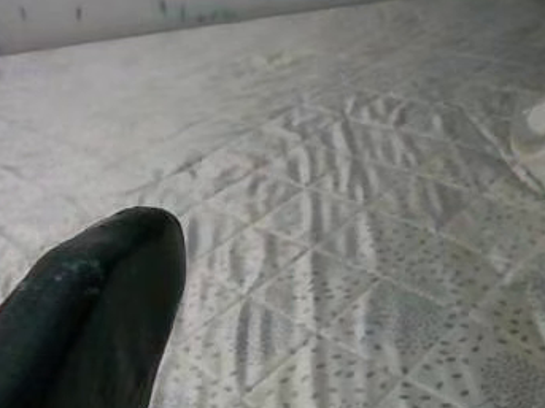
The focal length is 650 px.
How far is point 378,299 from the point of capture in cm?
65.6

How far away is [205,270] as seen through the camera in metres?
0.75

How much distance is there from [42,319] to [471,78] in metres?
1.05

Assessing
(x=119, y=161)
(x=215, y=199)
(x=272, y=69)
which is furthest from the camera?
(x=272, y=69)

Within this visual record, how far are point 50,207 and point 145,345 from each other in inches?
34.99

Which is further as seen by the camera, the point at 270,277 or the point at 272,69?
the point at 272,69

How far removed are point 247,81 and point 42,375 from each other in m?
1.14

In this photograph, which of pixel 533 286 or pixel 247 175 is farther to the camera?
pixel 247 175

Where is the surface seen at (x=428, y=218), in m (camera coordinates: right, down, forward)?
(0.185, 0.017, 0.753)

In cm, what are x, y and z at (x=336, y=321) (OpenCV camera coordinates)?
(6.4, 11.7, 64.2)

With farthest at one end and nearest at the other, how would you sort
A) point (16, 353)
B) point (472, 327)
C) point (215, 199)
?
point (215, 199) > point (472, 327) > point (16, 353)

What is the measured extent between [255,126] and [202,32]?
508 mm

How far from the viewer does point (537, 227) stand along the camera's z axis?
2.310 feet

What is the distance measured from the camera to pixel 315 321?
0.65m

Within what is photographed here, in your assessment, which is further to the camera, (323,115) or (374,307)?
(323,115)

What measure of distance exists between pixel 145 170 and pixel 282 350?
0.44 metres

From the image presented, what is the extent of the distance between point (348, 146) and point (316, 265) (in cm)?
26.2

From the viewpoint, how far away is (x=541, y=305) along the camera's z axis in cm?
61.0

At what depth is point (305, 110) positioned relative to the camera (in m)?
1.04

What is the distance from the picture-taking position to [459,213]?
0.75 m

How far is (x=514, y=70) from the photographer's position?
1027 mm

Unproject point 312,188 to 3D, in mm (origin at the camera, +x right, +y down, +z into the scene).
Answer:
(53, -20, 849)

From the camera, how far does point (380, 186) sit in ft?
2.71
